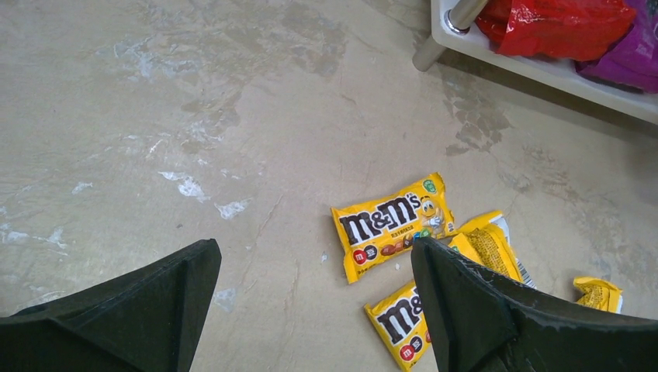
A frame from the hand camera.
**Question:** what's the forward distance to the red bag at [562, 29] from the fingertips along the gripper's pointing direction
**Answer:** To be level with the red bag at [562, 29], the gripper must still advance 0.232 meters.

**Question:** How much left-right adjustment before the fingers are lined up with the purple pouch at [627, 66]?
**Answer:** I need to move sideways to line up with the purple pouch at [627, 66], and the move is 0.320 meters to the right.

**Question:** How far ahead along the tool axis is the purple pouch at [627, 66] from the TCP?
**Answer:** The axial distance from the jaws to the purple pouch at [627, 66] is 0.252 meters.

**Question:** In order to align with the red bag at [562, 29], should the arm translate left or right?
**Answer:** With respect to the fingers, the red bag at [562, 29] is located on the right.

